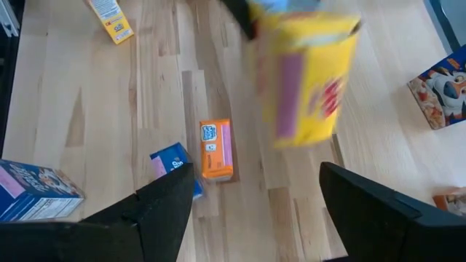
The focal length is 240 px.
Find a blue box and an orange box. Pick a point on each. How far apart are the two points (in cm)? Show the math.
Blue box: pixel (170, 157), depth: about 29.9 cm
Orange box: pixel (215, 137), depth: about 30.8 cm
Gap across the image: about 6.2 cm
Depth gap = 30.8 - 29.9 = 0.9 cm
Distance = sqrt(gap across the image^2 + depth gap^2) = sqrt(6.2^2 + 0.9^2) = 6.3 cm
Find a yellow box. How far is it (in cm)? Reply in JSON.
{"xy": [105, 11], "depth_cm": 40.6}
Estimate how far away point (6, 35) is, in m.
0.47
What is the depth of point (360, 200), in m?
0.08
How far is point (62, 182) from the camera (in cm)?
37.5
